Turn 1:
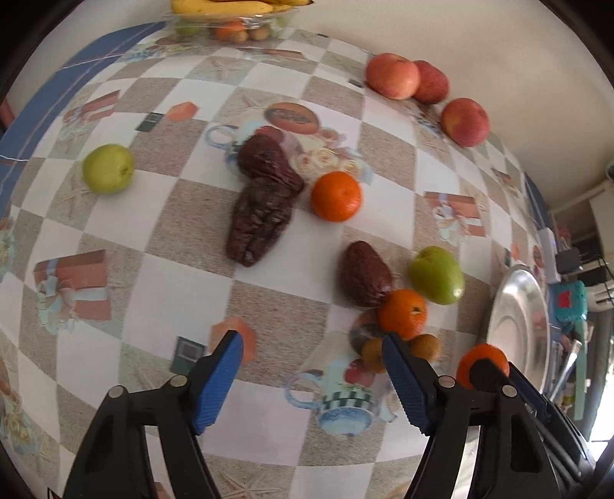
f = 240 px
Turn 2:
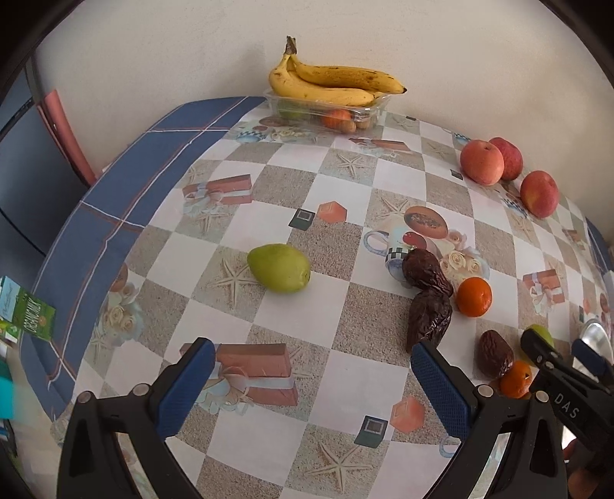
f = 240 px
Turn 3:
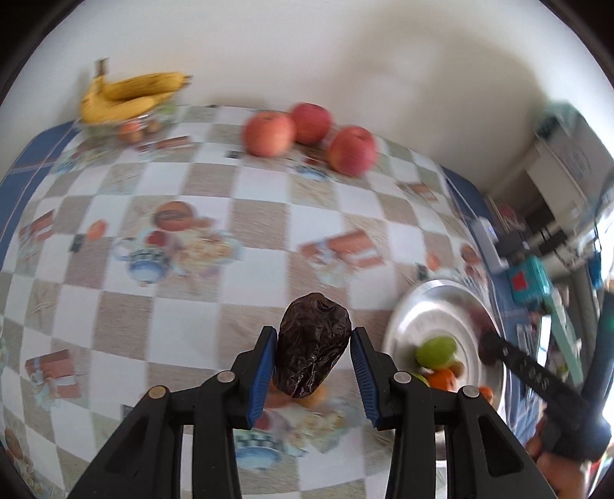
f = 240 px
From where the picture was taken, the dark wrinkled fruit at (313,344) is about 102 mm away.
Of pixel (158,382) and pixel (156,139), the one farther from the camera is pixel (156,139).
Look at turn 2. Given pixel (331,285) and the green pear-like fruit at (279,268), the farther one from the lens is pixel (331,285).
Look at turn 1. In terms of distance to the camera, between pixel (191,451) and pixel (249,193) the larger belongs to pixel (249,193).
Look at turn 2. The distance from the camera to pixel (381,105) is 266 mm.
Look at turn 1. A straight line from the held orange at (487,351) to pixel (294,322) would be 124 mm long.
